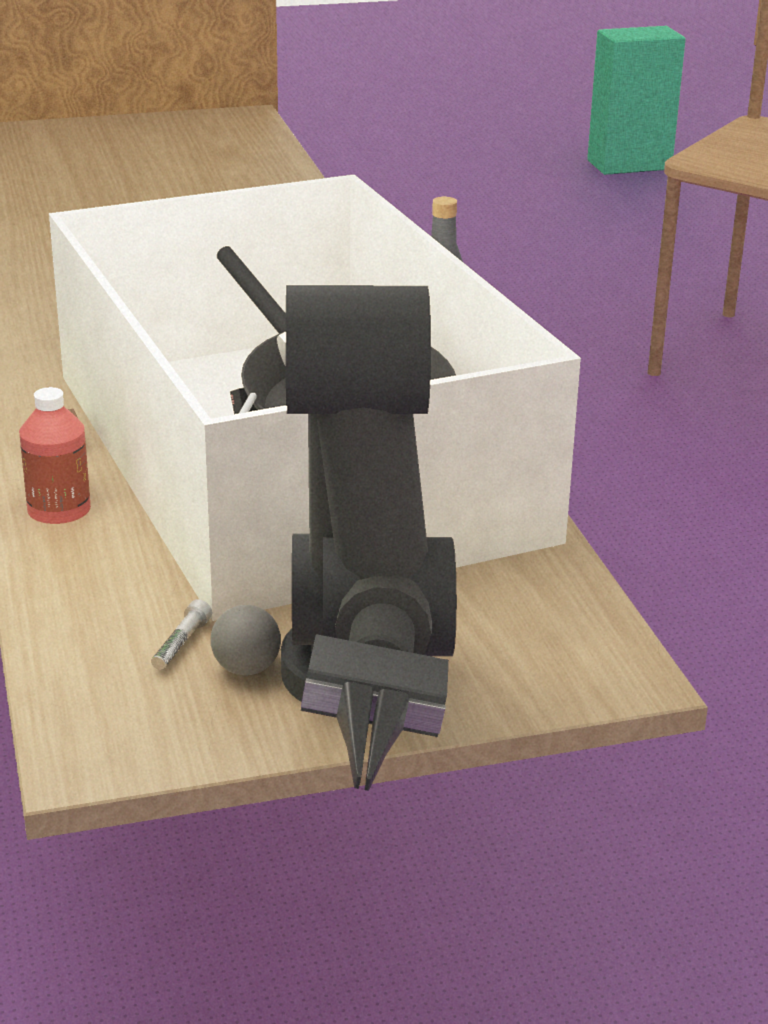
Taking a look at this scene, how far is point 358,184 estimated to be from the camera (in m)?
2.180

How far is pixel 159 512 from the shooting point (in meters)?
1.831

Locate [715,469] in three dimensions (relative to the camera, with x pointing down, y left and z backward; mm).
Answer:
(-81, -631, -3256)

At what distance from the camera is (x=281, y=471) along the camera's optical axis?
5.432ft

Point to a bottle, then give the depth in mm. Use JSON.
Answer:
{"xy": [54, 461], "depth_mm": 1828}

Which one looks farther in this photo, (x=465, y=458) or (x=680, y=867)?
(x=680, y=867)

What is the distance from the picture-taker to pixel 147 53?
3101 mm

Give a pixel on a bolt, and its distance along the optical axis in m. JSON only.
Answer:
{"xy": [182, 632], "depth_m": 1.656}

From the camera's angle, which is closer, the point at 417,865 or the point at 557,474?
the point at 557,474

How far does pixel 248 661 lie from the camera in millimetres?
1592

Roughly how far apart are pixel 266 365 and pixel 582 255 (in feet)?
7.833

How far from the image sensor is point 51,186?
9.187 feet

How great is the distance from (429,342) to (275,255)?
0.941 m

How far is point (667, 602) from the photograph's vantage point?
112.26 inches

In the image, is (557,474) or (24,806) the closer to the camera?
(24,806)

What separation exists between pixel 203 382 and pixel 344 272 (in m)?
0.252

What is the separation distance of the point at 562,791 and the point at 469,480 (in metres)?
0.811

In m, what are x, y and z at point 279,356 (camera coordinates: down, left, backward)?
(-0.178, 0.119, -1.953)

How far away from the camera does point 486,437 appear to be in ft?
5.696
